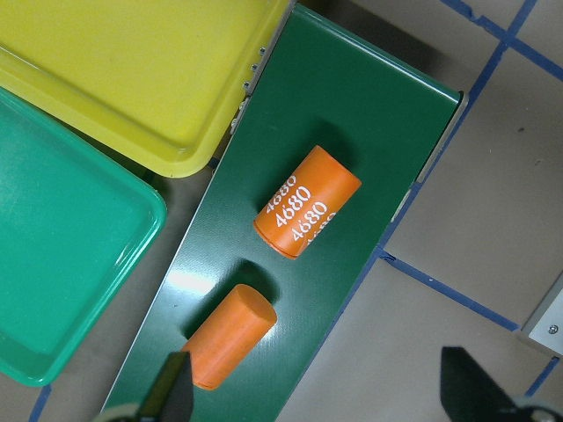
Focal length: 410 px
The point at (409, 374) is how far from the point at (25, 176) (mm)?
around 451 mm

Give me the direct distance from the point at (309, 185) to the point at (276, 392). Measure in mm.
around 203 mm

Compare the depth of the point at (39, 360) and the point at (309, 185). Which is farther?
the point at (39, 360)

